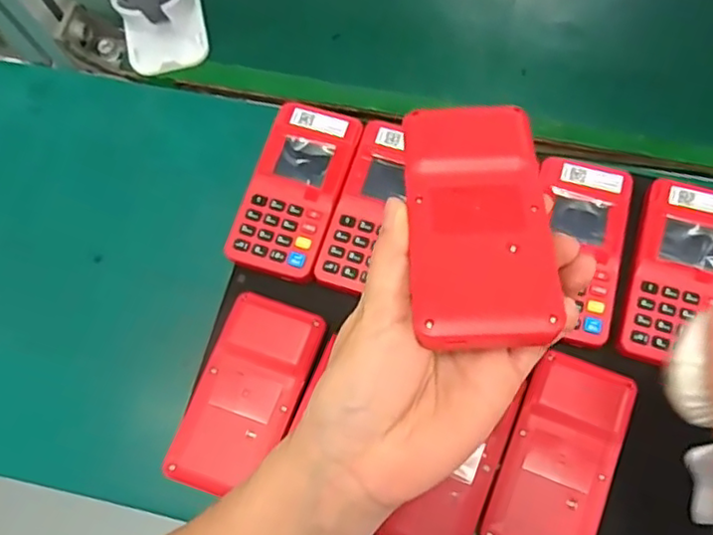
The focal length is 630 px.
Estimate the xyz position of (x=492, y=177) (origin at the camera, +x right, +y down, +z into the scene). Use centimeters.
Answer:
(6.3, -4.1, 28.3)

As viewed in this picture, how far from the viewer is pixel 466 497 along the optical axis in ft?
1.18

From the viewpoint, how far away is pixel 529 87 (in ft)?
1.51

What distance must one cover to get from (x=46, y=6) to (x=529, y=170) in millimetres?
399

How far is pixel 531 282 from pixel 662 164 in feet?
0.78

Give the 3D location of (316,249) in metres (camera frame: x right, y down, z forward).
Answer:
(-0.024, -0.012, 0.421)

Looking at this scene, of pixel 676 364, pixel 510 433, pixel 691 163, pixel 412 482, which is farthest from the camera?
pixel 691 163

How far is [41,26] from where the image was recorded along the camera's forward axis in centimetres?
50.5

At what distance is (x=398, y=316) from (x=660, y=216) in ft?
0.77

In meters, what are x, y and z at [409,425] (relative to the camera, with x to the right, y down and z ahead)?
(0.023, 0.065, 0.255)

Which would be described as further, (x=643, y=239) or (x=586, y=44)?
(x=586, y=44)

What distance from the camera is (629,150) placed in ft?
1.44

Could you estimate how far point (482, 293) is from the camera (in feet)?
0.84

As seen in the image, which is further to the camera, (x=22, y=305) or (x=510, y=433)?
(x=22, y=305)

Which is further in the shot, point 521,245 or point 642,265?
point 642,265

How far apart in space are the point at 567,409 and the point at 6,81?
19.27 inches

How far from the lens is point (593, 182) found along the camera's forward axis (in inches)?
16.13

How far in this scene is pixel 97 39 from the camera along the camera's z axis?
52.6 centimetres

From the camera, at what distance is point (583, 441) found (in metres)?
0.36

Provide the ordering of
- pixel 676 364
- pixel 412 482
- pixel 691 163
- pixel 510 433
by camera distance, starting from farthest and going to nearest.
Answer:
pixel 691 163
pixel 510 433
pixel 412 482
pixel 676 364

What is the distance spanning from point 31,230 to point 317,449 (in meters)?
0.33

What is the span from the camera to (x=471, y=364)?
27.1cm

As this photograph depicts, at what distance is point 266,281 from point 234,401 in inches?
3.37
